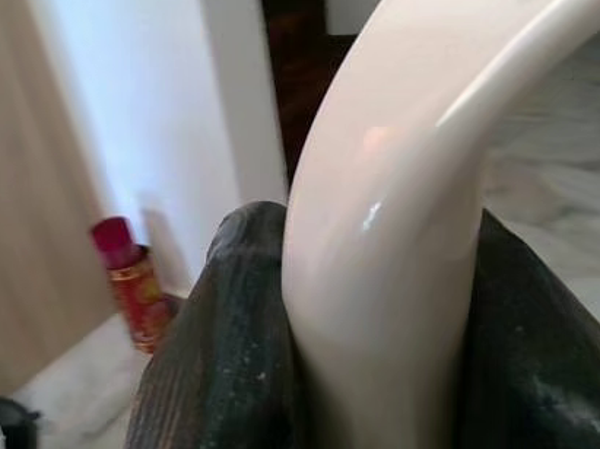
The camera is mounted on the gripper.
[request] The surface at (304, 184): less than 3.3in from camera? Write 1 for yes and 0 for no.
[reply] 1
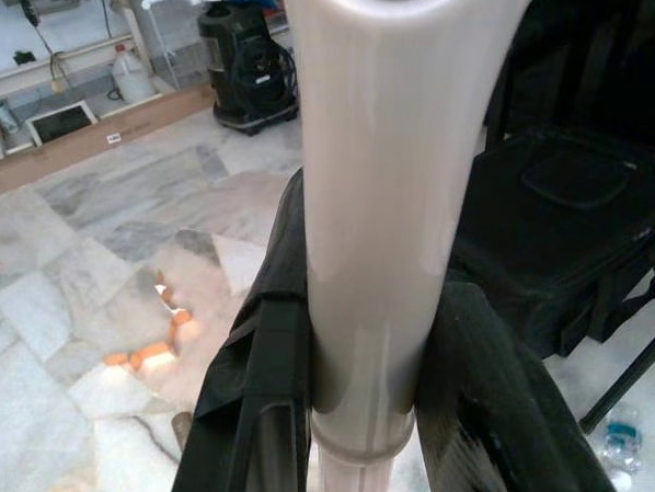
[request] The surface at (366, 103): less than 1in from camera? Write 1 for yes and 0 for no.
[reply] 0
